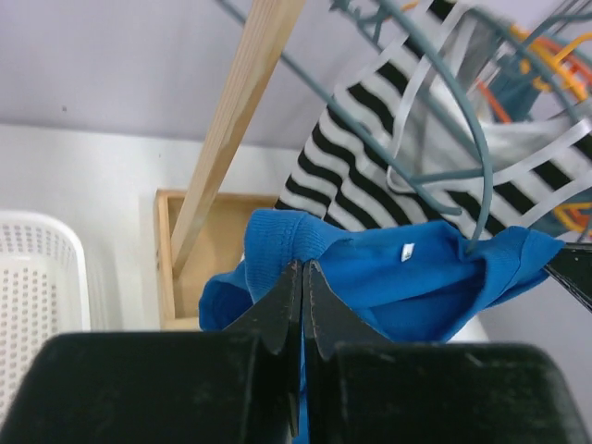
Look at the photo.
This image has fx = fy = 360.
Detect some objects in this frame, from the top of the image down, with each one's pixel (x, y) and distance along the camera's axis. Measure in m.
wooden pole: [269, 24], 0.241 m
gray plastic hanger: [369, 27], 0.422 m
orange plastic hanger: [571, 82], 0.352 m
black white striped garment: [336, 178], 0.504 m
wooden box: [218, 248], 0.644 m
white plastic basket: [43, 291], 0.492 m

